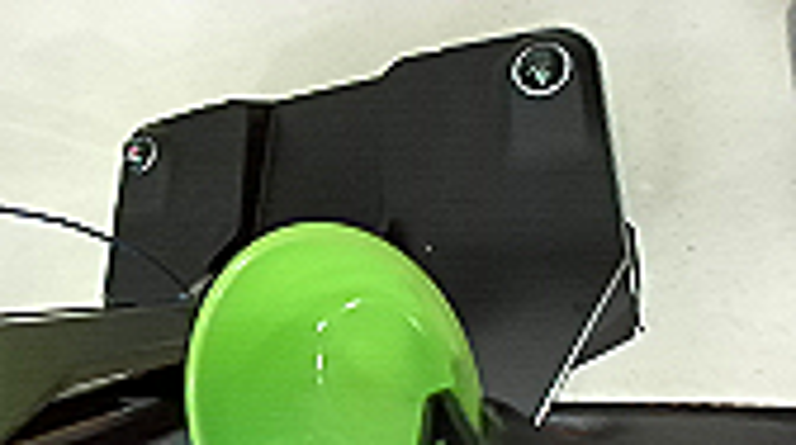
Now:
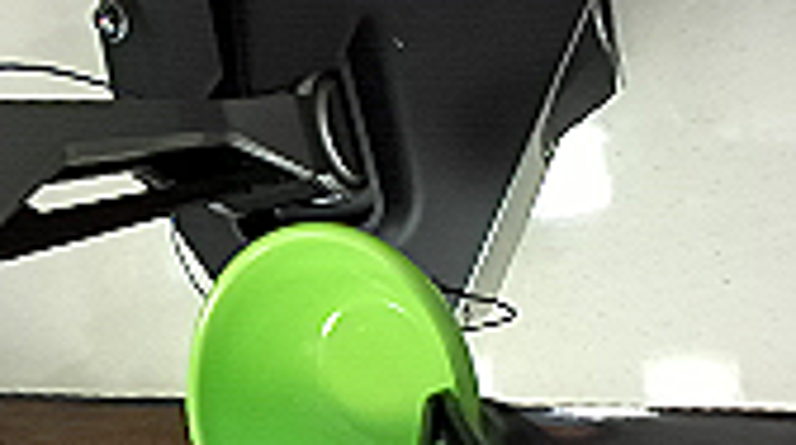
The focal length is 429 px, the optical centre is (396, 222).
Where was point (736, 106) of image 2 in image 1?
[739, 354]
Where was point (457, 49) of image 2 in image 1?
[488, 271]
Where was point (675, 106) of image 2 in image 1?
[678, 341]
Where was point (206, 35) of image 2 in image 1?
[231, 190]
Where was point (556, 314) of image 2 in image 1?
out of view
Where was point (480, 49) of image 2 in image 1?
[512, 277]
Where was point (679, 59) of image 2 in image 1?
[682, 296]
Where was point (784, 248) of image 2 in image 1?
out of view
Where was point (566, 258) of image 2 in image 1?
out of view
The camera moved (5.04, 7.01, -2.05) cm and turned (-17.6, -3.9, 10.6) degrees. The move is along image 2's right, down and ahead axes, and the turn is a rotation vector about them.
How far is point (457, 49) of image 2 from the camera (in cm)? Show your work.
Same point in image 1: (488, 271)
Lens distortion: small
Without the rotation = (488, 271) rotated by (17.6, 3.9, -10.6) degrees = (516, 117)
Parallax in y = 117 − 49 = 68 px
Pixels from centre = 117 − 222 = -105 px
Depth = (focal length × move down − pixels from centre × move ahead) / parallax = (429 × 7.01 − (-105) × (-2.05)) / 68 = (3007.29 − 215.25) / 68 = 2792.04 / 68 = 41.1 cm
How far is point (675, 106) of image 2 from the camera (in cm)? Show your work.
Same point in image 1: (678, 341)
Lens distortion: small
Without the rotation = (678, 341) rotated by (17.6, 3.9, -10.6) degrees = (721, 152)
Parallax in x = 721 − 675 = 46 px
Pixels from centre = 721 − 396 = 325 px
Depth = (focal length × move right − pixels from centre × move ahead) / parallax = (429 × 5.04 − 325 × (-2.05)) / 46 = (2162.16 − (-666.25)) / 46 = 2828.41 / 46 = 61.5 cm
